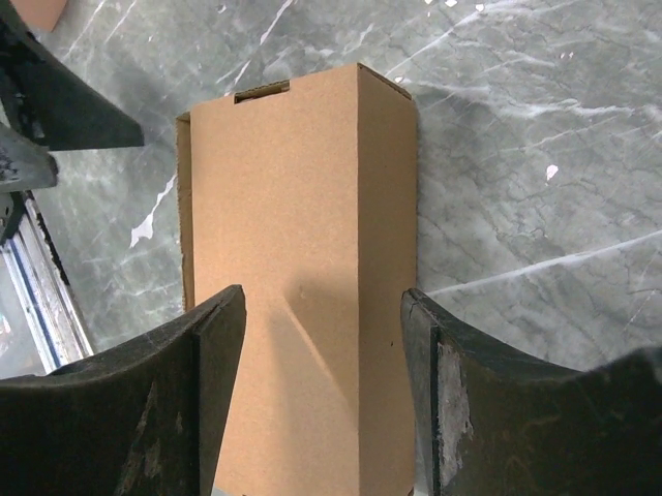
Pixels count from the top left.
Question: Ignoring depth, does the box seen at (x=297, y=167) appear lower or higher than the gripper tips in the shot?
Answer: higher

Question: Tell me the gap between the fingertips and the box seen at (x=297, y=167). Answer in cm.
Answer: 4.8

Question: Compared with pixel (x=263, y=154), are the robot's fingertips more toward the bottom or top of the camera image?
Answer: bottom

